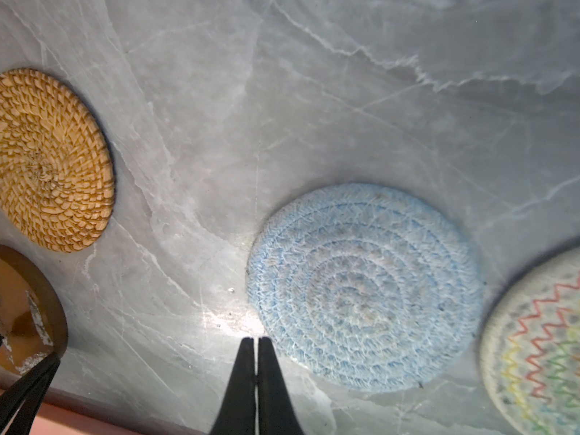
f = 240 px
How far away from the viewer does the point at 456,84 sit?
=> Approximately 0.103 metres
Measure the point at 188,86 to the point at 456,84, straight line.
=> Approximately 0.117 metres
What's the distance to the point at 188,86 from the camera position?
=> Approximately 0.116 metres
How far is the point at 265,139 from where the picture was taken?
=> Approximately 0.118 metres
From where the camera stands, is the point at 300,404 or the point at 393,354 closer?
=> The point at 393,354
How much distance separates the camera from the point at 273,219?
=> Approximately 0.122 metres
